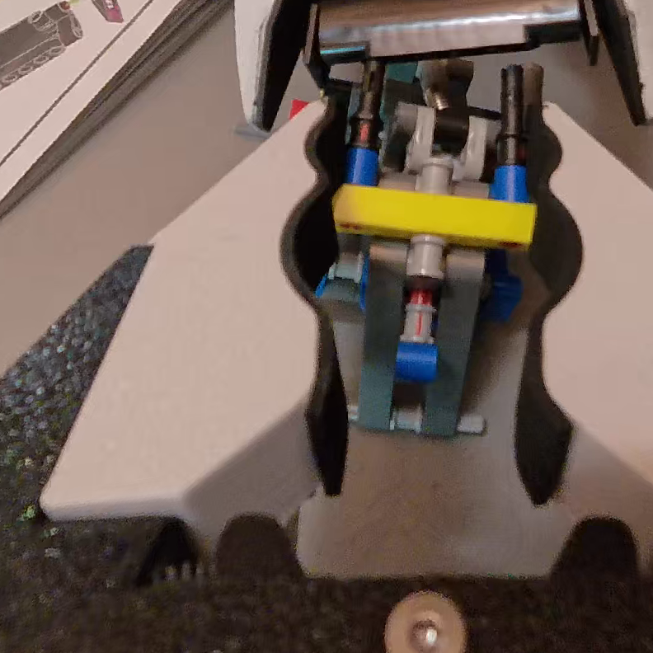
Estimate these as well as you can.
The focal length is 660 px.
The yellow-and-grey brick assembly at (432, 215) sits 5 inches from the camera.
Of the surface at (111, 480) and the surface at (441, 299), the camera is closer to the surface at (111, 480).
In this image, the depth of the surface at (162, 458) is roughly 3 inches.
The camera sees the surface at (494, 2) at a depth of 5 inches.
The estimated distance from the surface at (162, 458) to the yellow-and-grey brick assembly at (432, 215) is 3 inches.
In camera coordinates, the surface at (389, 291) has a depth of 6 inches.
